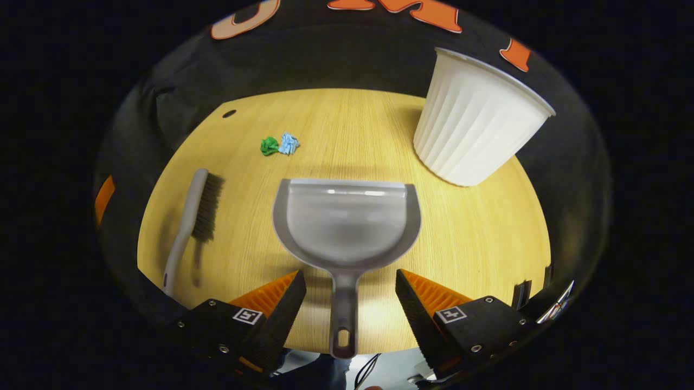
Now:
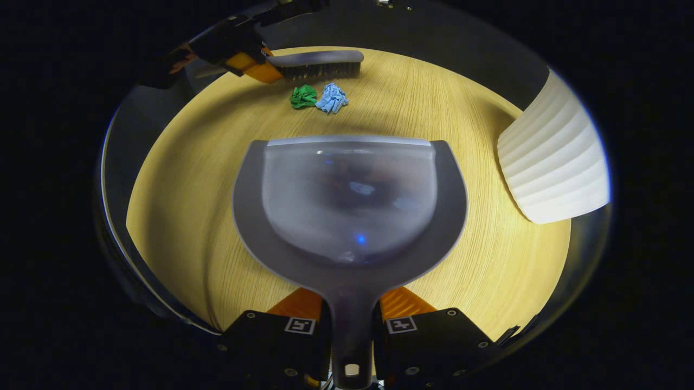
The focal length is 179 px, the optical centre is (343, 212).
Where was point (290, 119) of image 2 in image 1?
[264, 163]
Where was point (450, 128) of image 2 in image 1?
[373, 143]
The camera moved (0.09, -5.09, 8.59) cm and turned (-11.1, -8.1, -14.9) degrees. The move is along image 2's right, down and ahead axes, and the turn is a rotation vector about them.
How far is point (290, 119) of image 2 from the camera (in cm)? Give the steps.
Same point in image 1: (264, 163)
Lens distortion: too large to triangulate
Depth by eye ~ 19.4 cm
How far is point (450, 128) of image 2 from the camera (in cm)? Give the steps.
Same point in image 1: (373, 143)
Lens distortion: too large to triangulate
Depth by eye ~ 18.2 cm
